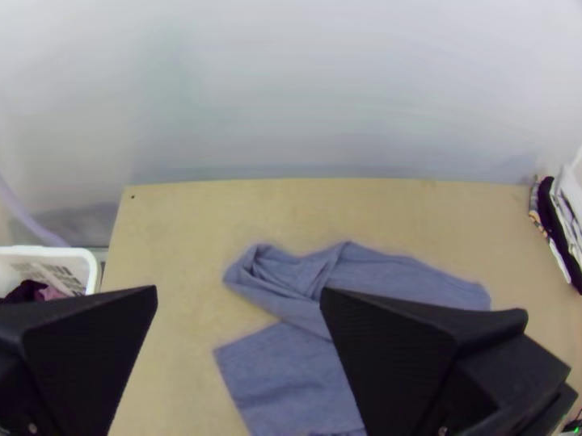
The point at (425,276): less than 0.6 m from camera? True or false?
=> true
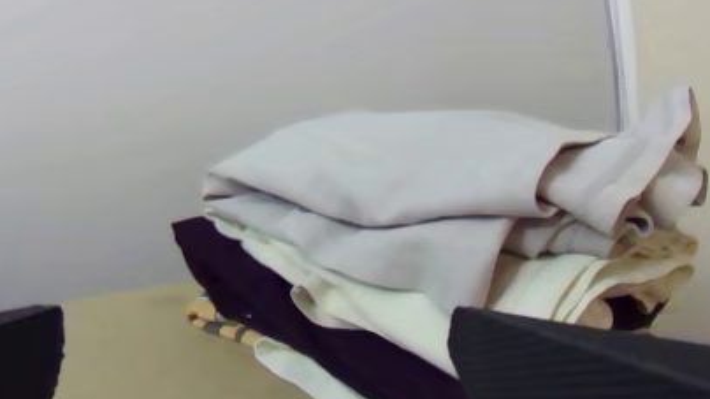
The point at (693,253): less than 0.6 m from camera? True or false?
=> true
